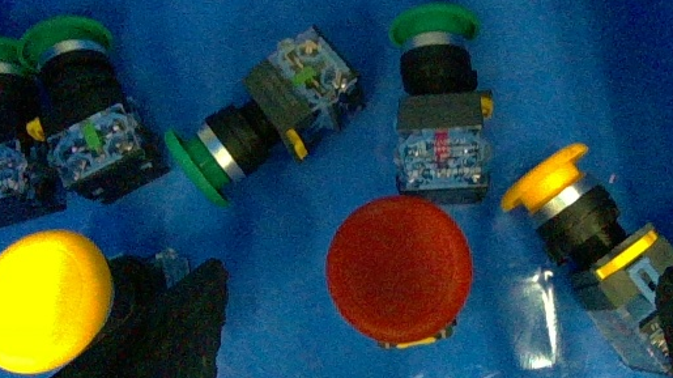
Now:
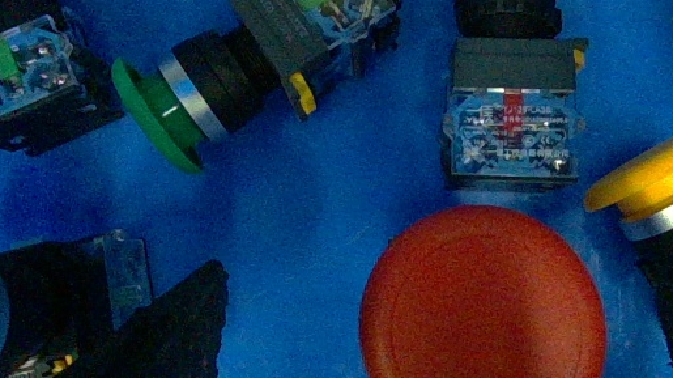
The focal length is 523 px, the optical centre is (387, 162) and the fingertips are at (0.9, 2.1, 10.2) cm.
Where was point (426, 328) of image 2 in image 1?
[360, 264]
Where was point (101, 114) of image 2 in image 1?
[155, 169]
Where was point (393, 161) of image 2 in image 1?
[365, 188]
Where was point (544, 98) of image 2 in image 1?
[462, 133]
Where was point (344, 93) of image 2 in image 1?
[328, 142]
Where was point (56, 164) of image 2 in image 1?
[124, 207]
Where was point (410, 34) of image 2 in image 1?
[375, 97]
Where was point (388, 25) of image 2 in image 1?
[353, 91]
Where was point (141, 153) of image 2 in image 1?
[186, 195]
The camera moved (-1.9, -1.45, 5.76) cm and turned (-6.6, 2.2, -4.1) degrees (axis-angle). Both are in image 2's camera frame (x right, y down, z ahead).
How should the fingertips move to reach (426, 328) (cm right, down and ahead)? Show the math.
In image 1: (360, 264)
Lens distortion: small
With the camera's turn undone = (360, 264) rotated by (6.6, -2.2, 4.1) degrees = (335, 200)
Parallax in y = 200 - 328 = -128 px
Pixels from centre = 200 - 162 = 38 px
Depth = (focal length × move down - pixels from centre × move ahead) / parallax = (523 × (-1.45) - 38 × 5.76) / (-128) = (-758.35 - 218.88) / (-128) = -977.23 / (-128) = 7.6 cm
Right of the camera = (x - centre x) × depth / focal length = (426 - 387) × 7.6 / 523 = 0.6 cm
Down from the camera = (y - centre y) × depth / focal length = (328 - 162) × 7.6 / 523 = 2.4 cm
Offset = (right, down, depth) - fingertips = (0.6, 2.4, 7.6) - (0.9, 2.1, 10.2) = (-0.3, 0.3, -2.6) cm
Between the fingers? yes
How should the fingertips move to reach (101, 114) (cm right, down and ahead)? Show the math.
In image 1: (155, 169)
Lens distortion: small
With the camera's turn undone = (155, 169) rotated by (6.6, -2.2, 4.1) degrees = (131, 90)
Parallax in x = 131 - 101 = 30 px
Pixels from centre = 131 - 387 = -256 px
Depth = (focal length × move right - pixels from centre × move ahead) / parallax = (523 × (-1.9) - (-256) × 5.76) / 30 = (-993.7 - (-1474.56)) / 30 = 480.86 / 30 = 16.0 cm
Right of the camera = (x - centre x) × depth / focal length = (101 - 387) × 16.0 / 523 = -8.7 cm
Down from the camera = (y - centre y) × depth / focal length = (114 - 162) × 16.0 / 523 = -1.5 cm
Offset = (right, down, depth) - fingertips = (-8.7, -1.5, 16.0) - (0.9, 2.1, 10.2) = (-9.6, -3.6, 5.8) cm
Between the fingers? no
